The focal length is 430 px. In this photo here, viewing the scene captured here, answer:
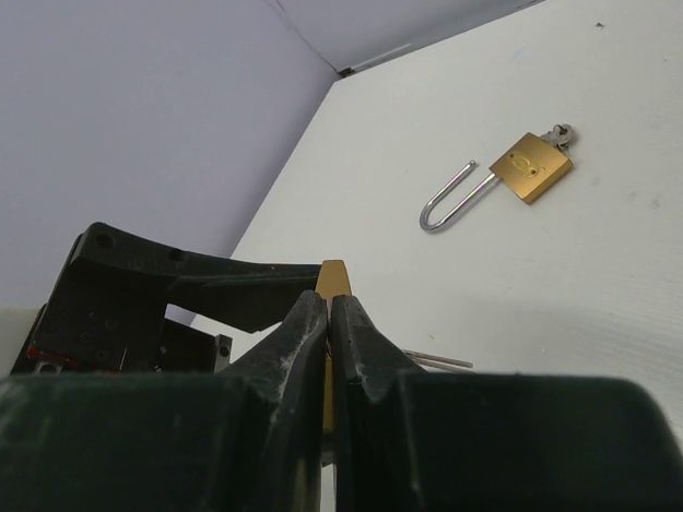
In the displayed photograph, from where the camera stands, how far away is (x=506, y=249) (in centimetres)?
34.2

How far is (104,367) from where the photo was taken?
179 millimetres

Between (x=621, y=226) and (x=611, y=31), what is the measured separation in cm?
21.1

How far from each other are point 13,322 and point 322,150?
23.18 inches

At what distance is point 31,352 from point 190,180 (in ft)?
2.058

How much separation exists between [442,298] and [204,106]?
23.10 inches

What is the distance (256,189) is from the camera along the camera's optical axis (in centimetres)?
82.2

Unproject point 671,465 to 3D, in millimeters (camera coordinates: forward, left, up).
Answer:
(30, -23, -15)

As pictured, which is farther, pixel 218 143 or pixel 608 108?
pixel 218 143

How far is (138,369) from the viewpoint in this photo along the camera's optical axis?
188mm

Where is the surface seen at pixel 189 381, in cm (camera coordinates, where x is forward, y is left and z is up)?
(3.3, 1.2, -1.0)

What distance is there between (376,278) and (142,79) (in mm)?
537

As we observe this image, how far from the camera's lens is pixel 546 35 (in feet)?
1.445

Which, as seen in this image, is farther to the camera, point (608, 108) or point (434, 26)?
point (434, 26)

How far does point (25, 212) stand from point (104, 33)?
0.983ft

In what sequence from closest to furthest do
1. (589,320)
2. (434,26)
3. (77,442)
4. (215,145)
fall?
(77,442), (589,320), (434,26), (215,145)

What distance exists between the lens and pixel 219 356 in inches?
9.19

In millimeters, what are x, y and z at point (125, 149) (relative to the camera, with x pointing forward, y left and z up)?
(688, 353, 175)

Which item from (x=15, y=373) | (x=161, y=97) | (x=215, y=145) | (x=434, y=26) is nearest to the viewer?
(x=15, y=373)

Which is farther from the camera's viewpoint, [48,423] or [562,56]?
[562,56]

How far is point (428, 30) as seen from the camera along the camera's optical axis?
25.76 inches

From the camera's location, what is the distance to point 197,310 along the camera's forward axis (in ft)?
0.712

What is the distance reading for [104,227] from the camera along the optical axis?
0.195 m
